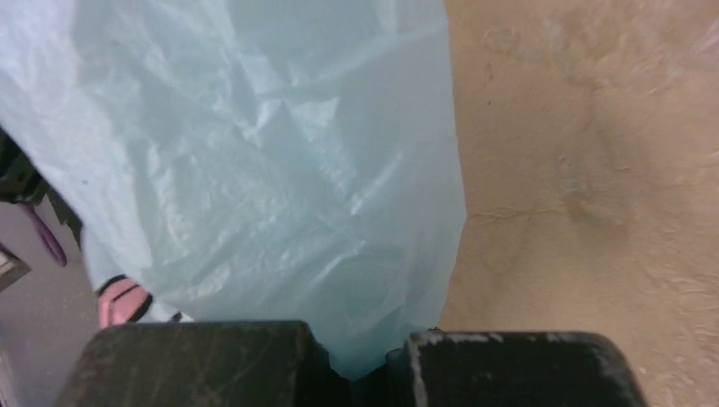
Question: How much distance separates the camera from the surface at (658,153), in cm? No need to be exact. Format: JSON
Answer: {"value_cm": 17}

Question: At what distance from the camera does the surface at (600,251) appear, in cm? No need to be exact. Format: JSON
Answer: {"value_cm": 18}

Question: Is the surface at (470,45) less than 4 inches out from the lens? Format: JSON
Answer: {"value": false}

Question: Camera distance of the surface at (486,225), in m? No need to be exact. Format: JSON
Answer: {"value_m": 0.21}

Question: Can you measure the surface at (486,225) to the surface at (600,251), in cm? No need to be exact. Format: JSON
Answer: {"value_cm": 6}

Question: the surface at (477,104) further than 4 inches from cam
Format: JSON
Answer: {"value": true}

